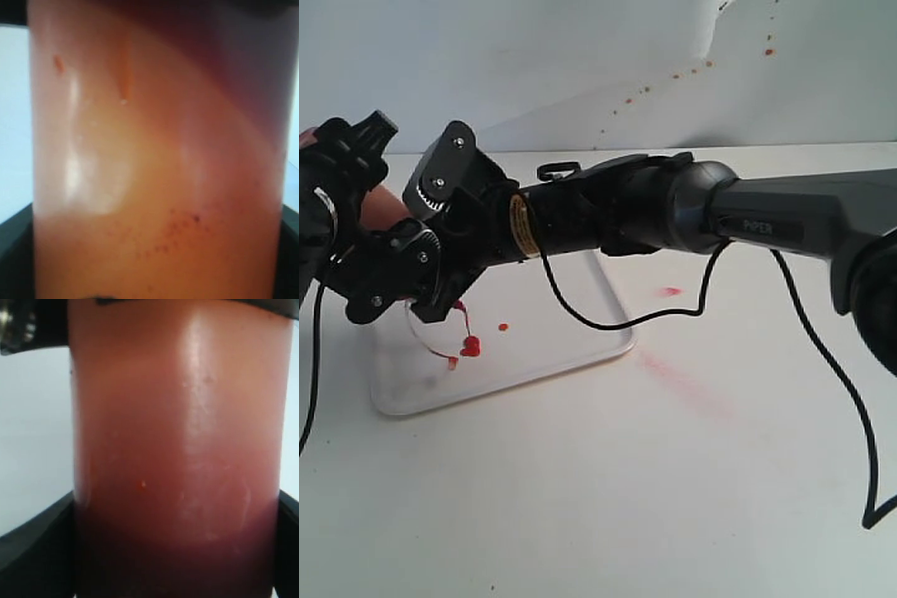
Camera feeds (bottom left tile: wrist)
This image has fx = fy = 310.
### At what distance from the camera does the bottle @ [177, 443] appear in cm? Leave out the unit.
7.2

### vertical offset, wrist-cam image, gripper line to the bottle @ [177, 443]
(in cm)
up by 4.7

